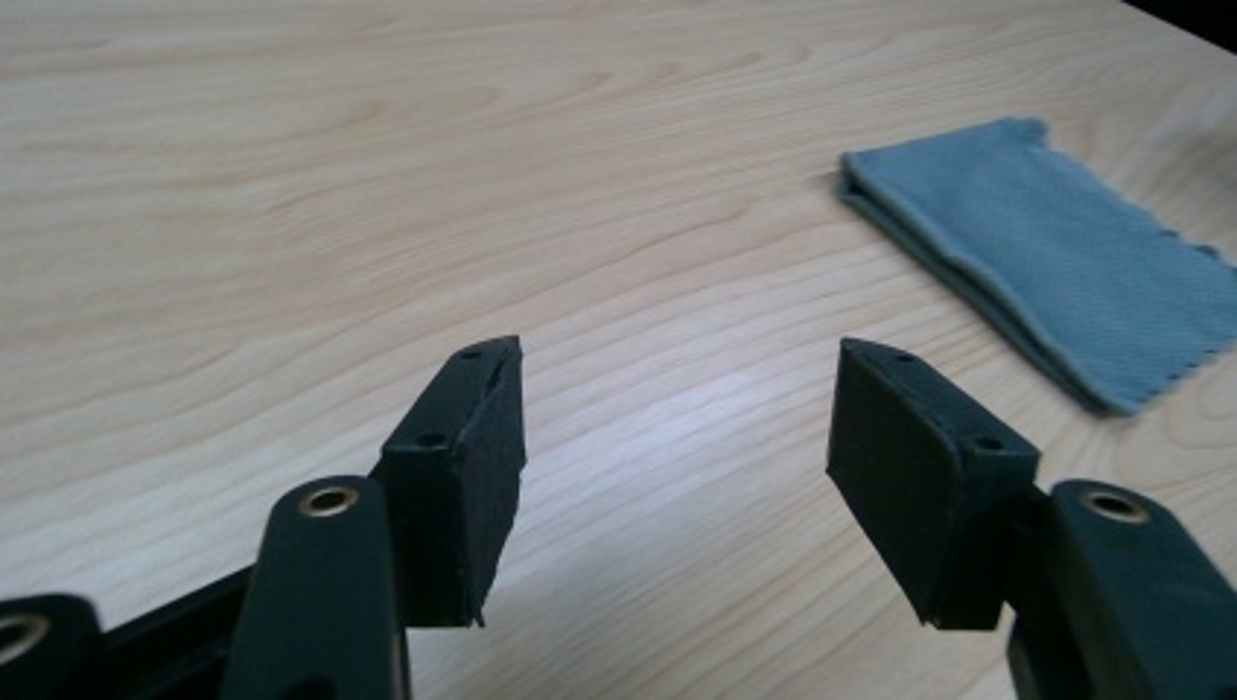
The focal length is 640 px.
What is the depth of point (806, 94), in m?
0.28
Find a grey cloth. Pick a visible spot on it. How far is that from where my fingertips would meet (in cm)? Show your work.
Where the fingertips would meet: at (672, 392), depth: about 11.4 cm
Grey cloth: at (1107, 298), depth: about 21.9 cm
Forward = object depth - fingertip depth = 21.9 - 11.4 = 10.5 cm
Right of the fingertips: about 16.0 cm
Down from the fingertips: about -2.5 cm
Total distance = sqrt(forward^2 + right^2 + down^2) = sqrt(10.5^2 + 16.0^2 + (-2.5)^2) = 19.3 cm
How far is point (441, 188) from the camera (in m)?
0.20
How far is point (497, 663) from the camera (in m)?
0.11
